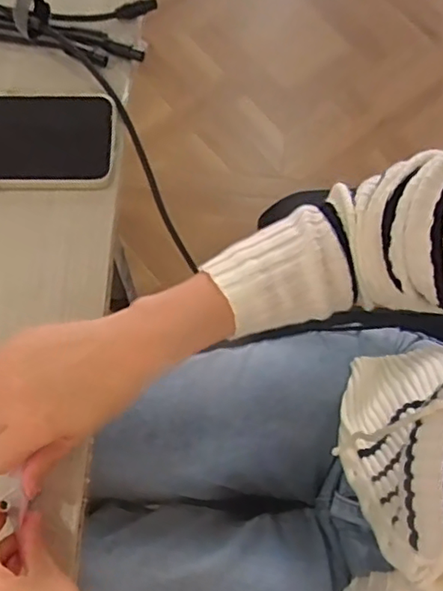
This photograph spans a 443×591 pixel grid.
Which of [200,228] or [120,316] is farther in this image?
[200,228]

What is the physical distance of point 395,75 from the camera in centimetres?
145.8

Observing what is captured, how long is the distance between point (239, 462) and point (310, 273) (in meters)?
0.187

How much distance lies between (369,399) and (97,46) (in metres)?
0.362

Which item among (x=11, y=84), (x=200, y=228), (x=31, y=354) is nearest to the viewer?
(x=31, y=354)

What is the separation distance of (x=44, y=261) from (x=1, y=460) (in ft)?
0.492

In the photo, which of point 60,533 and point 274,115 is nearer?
point 60,533

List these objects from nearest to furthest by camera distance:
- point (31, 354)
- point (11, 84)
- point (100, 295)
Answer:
point (31, 354)
point (100, 295)
point (11, 84)

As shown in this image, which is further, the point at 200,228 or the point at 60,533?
the point at 200,228

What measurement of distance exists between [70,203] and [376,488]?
11.88 inches

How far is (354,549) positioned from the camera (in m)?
0.460

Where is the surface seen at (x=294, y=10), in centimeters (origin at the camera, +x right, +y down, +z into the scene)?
(16.3, -63.8, 146.1)

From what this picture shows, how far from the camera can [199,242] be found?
1382mm

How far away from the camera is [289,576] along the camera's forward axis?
1.503ft

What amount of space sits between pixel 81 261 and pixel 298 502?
33.3 centimetres

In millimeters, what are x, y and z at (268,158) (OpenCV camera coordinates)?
(102, -296, 1392)

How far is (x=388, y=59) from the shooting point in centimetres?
145.8

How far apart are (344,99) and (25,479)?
4.262 ft

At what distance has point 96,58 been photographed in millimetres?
471

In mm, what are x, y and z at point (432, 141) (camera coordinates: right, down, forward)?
(495, -349, 1474)

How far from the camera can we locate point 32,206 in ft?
1.401

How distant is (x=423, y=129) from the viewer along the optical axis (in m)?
1.470

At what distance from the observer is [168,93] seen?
4.437 feet
